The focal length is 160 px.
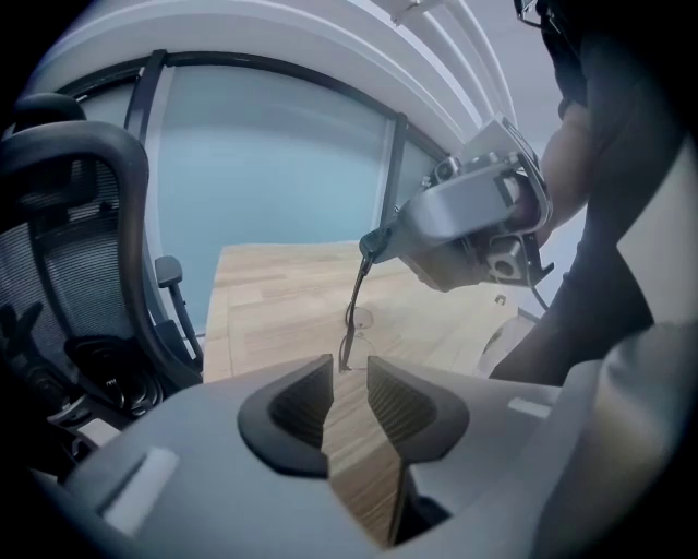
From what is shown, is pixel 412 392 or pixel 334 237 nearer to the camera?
pixel 412 392

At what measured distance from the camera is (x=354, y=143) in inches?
42.95

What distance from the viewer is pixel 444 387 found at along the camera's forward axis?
0.062 metres

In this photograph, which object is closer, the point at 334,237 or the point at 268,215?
the point at 268,215

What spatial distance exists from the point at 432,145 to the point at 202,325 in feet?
9.229

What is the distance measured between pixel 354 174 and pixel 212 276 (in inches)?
50.65

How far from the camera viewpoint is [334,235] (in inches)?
52.06

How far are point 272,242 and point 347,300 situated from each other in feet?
3.062

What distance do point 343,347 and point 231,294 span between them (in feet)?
0.787

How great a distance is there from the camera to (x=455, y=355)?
21.4cm

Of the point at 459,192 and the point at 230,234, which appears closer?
the point at 459,192

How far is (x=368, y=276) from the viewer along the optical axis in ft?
1.497

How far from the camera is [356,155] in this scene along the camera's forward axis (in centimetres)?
114.3

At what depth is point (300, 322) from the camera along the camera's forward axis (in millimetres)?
247

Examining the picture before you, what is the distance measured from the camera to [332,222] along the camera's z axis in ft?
4.147

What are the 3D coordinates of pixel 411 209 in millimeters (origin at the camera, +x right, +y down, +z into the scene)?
(28, -31, 69)

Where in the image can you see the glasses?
[351,309]

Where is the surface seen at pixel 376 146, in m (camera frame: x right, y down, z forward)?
(0.232, -1.145, 1.213)
